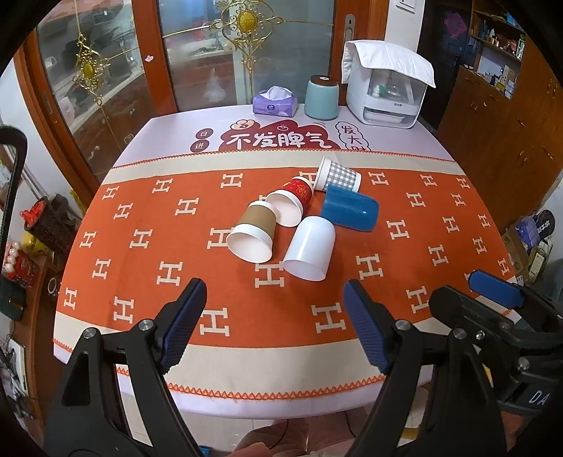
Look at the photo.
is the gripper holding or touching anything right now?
No, the gripper is open and isn't holding or touching anything.
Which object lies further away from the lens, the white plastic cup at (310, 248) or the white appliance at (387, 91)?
white appliance
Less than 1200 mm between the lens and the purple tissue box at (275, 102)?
yes
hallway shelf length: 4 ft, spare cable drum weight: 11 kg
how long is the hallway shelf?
The hallway shelf is 4 ft long.
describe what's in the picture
Several cups lie on their sides on a table with a red and cream patterned cover, with a tissue box and a white container at the far end and black gripper fingers in the foreground.
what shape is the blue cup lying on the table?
tapered cylinder
